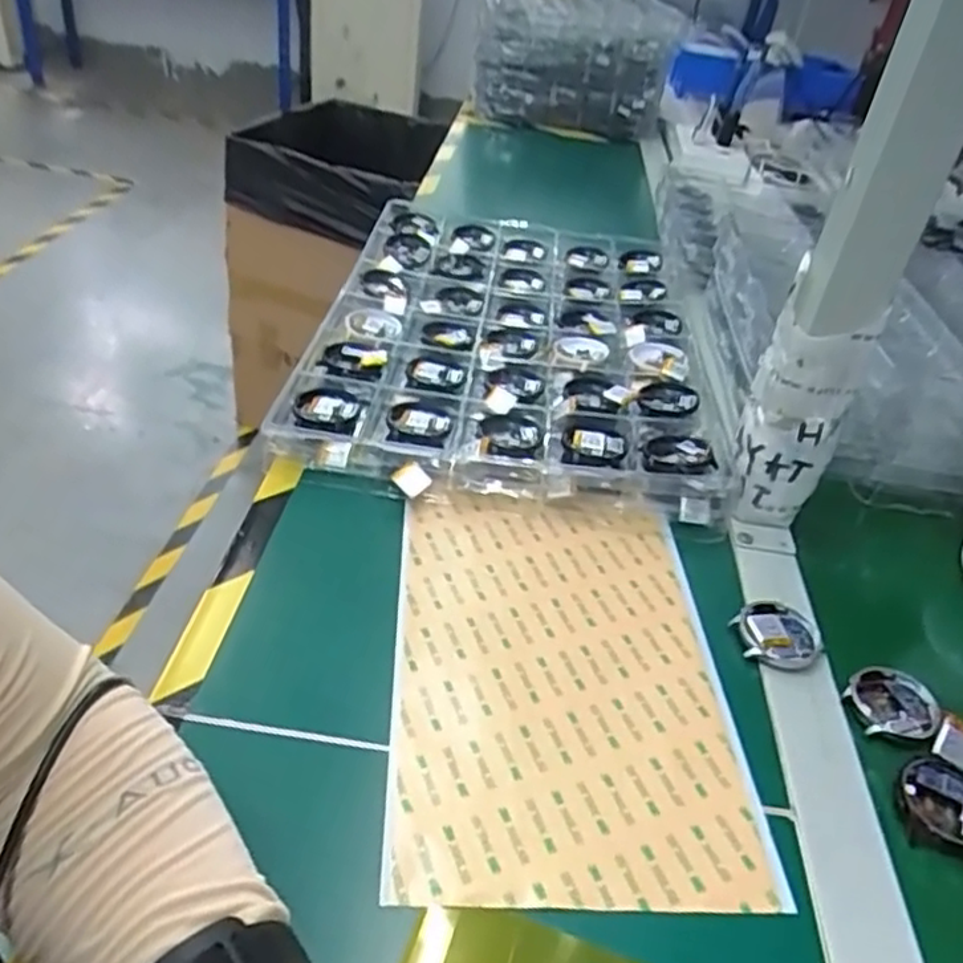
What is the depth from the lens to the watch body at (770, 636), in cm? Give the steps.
Edge pixels: (730, 620), (822, 651)
Real size parallel to the image plane ≈ 5.4 cm
Size in pixels = √((822 − 730)² + (651 − 620)²) = 97 px
Focal length ≈ 800 px
Depth = focal length × real size / size in pixels = 800 × 5.4 / 97 = 44.5 cm
